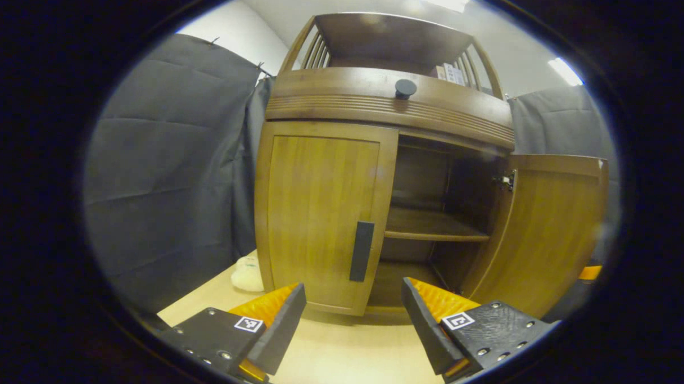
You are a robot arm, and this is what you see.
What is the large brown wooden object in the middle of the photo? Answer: It is a wooden cabinet.
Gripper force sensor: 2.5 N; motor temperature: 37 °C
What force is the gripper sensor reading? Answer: 2.5 N
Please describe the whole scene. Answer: A wooden piece of furniture with two doors stands on a pale floor, with its right door open and its left door shut. Dark grey fabric hangs on both sides of it. A black and orange gripper reaches in from the bottom of the round, fisheye view.
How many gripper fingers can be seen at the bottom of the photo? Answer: There are two gripper fingers.
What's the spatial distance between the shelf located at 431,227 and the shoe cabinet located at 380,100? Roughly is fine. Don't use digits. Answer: Three hundred forty millimetres
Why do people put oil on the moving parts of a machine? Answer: Oil reduces friction, so the parts move smoothly and wear out more slowly.
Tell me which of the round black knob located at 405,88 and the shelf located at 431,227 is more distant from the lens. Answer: The shelf
